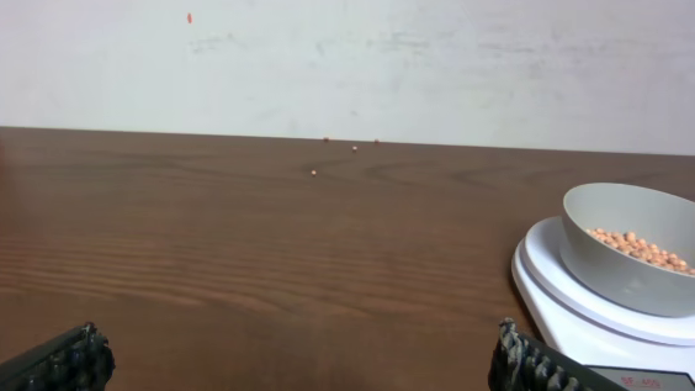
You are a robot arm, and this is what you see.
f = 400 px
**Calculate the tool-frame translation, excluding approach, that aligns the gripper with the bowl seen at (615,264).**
Move the gripper 20.4 cm right and 7.2 cm down.

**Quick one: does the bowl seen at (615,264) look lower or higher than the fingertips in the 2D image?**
In the 2D image, the bowl seen at (615,264) appears higher than the fingertips.

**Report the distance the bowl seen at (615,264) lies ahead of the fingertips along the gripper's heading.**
14.7 cm or so.

